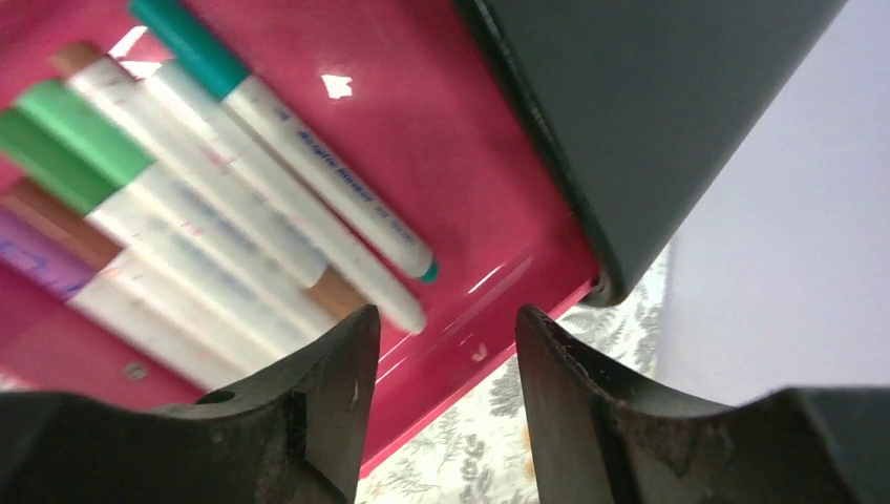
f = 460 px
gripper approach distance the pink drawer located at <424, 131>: 2 in
